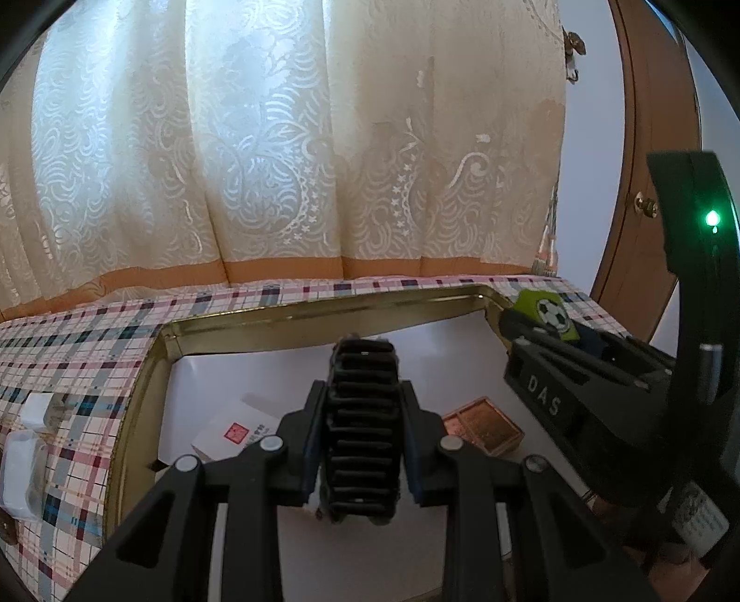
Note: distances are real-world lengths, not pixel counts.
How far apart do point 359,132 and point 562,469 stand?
35.6 cm

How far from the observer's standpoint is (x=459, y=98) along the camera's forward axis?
24.9cm

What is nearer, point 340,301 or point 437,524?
point 437,524

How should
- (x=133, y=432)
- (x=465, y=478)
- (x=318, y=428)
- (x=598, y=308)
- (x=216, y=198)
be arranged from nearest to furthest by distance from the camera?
1. (x=465, y=478)
2. (x=318, y=428)
3. (x=133, y=432)
4. (x=216, y=198)
5. (x=598, y=308)

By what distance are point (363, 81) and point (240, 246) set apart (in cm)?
23.8

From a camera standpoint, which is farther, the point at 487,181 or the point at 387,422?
the point at 487,181

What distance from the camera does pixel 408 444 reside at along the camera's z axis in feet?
0.263

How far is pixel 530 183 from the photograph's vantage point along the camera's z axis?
0.325 meters

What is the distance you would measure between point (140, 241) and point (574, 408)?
16.66 inches

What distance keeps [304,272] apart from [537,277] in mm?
365

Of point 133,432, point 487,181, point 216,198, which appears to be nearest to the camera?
point 133,432

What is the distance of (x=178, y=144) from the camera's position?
216 mm

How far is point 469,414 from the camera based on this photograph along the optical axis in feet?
0.535

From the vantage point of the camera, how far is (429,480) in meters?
0.064

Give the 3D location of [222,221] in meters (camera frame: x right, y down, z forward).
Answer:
(-0.170, -0.094, 0.290)

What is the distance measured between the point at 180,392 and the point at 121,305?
0.754 feet

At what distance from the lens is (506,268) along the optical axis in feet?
1.323

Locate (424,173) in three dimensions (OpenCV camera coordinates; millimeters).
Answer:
(63, -148, 302)

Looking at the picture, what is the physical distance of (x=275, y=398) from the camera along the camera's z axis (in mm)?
183

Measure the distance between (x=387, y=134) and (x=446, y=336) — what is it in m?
0.220

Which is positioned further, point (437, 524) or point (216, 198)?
point (216, 198)

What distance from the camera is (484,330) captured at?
0.836ft

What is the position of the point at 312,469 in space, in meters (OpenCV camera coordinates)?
(-0.017, 0.049, 0.072)
